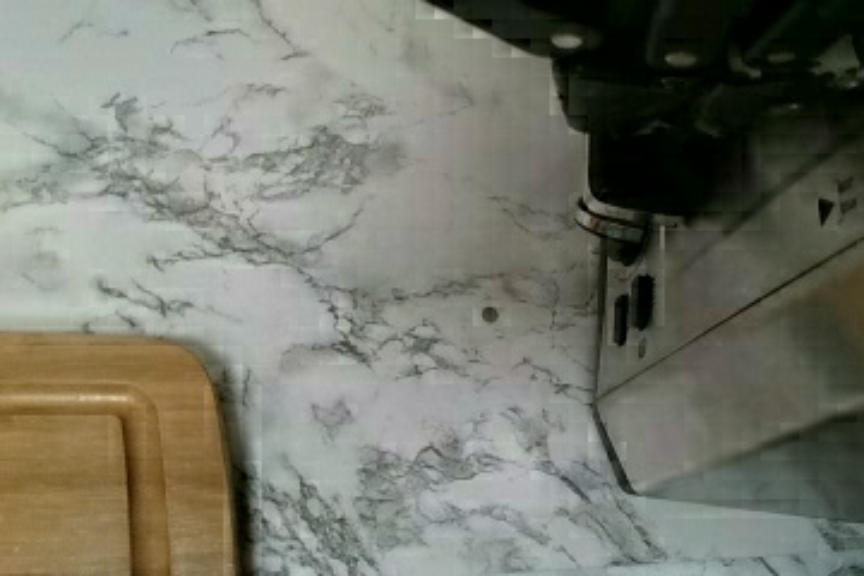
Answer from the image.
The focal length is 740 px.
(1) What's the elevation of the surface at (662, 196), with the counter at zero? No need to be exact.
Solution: About 93 mm.
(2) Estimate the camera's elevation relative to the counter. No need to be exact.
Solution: About 247 mm.
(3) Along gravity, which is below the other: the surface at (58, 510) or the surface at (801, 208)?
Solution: The surface at (58, 510).
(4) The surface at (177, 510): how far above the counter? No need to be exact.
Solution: About 20 mm.
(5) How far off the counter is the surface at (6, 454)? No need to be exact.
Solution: About 19 mm.
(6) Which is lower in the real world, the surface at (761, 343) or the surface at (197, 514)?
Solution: The surface at (197, 514).
